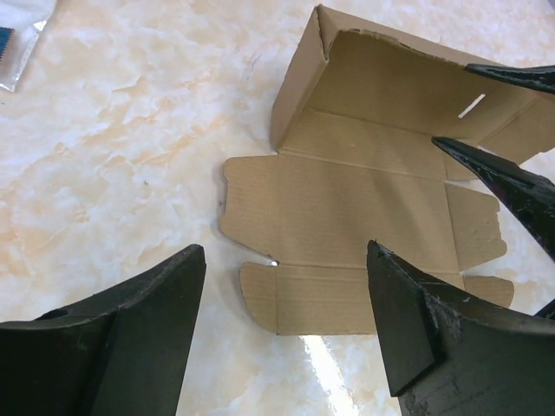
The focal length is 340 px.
1. In relation to the small plastic packet, is the cardboard at [357, 175] right or left in the image?
right
2. To land on the small plastic packet, should the cardboard at [357, 175] move up or down on screen?
up
